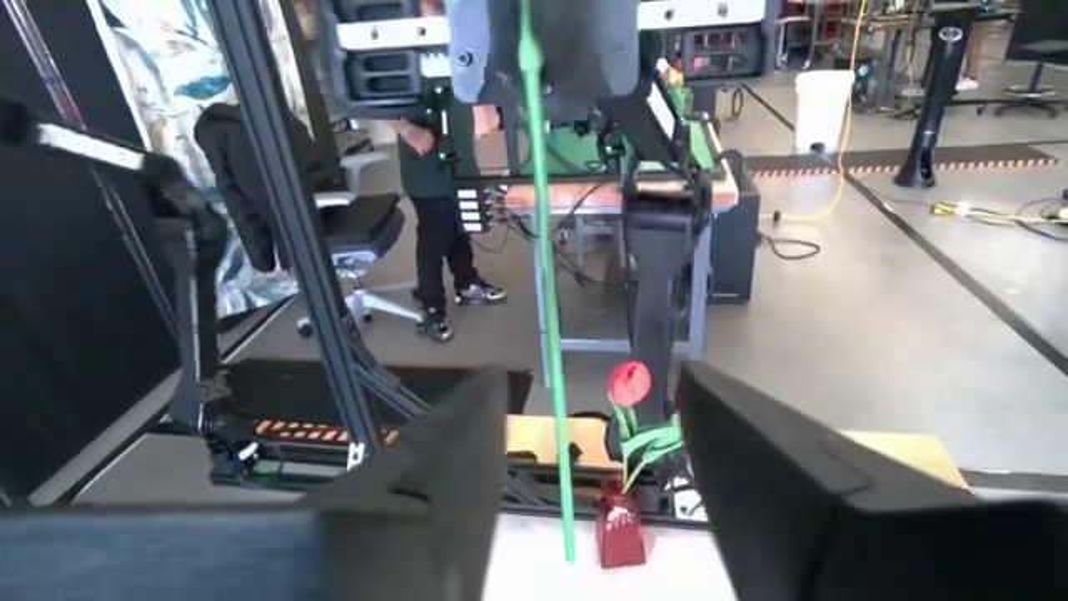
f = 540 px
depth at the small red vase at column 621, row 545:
62.2 centimeters
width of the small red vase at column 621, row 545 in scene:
4.7 centimeters
